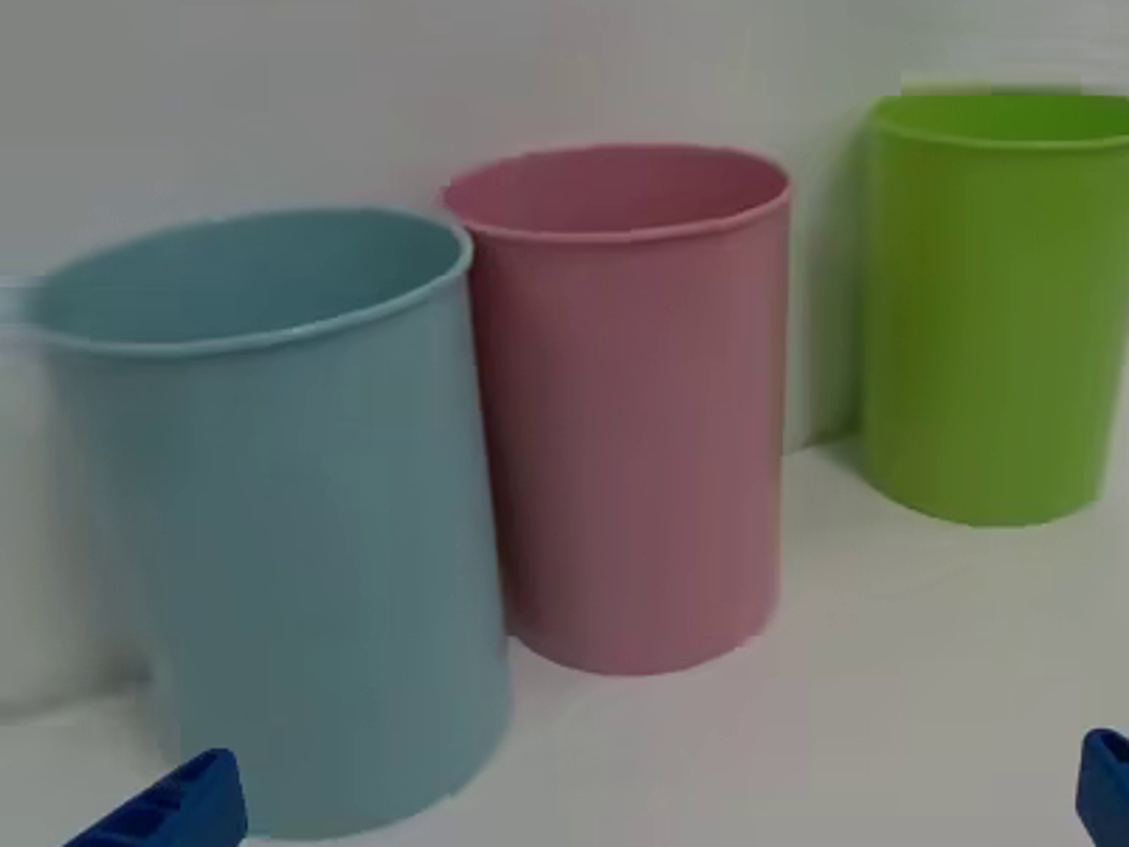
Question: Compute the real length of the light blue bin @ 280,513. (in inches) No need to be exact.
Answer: 10 in

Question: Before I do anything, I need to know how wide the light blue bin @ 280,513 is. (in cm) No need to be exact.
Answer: 15 cm

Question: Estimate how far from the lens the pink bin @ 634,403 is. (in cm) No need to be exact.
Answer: 47 cm

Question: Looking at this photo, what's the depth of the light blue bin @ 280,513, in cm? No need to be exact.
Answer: 38 cm

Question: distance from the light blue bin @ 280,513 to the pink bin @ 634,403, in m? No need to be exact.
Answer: 0.16 m

